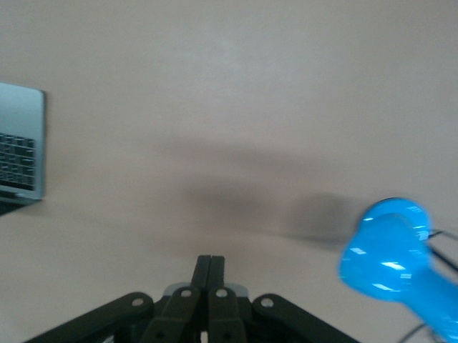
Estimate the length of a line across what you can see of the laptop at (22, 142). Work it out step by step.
Physical span ≈ 22.2 cm
Opposite edges: (22, 86), (22, 206)
Span in the image = 206 - 86 = 120 px
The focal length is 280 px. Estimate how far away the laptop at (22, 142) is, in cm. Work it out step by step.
Distance from the camera = focal length × physical span / span in the image = 280 × 22.2 / 120 = 51.8 cm
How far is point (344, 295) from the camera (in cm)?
59.1
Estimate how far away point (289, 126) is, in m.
0.504
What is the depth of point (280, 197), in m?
0.538
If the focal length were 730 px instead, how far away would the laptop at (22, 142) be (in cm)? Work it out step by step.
Distance from the camera = focal length × physical span / span in the image = 730 × 22.2 / 120 = 135.1 cm
